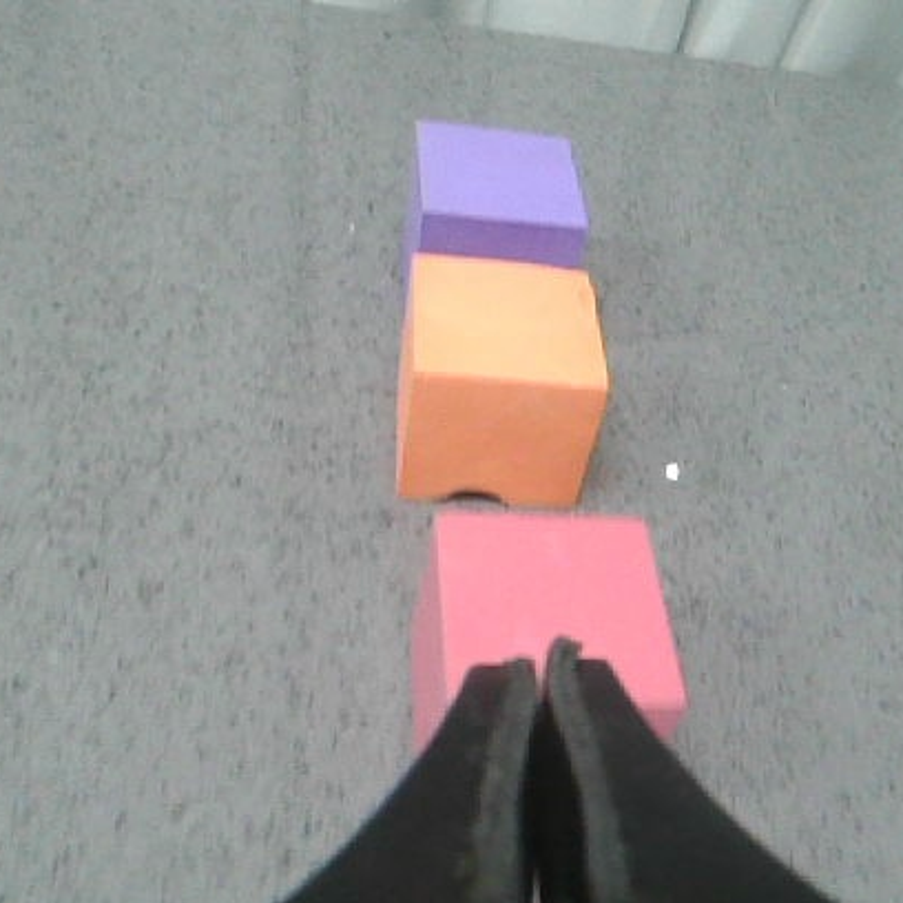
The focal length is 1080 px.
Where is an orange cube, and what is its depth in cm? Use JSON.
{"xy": [503, 381], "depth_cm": 33.1}
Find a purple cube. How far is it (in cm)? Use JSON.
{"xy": [494, 189], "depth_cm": 39.7}
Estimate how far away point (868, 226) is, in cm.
54.3
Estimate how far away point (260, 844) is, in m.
0.28
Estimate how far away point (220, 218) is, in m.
0.45
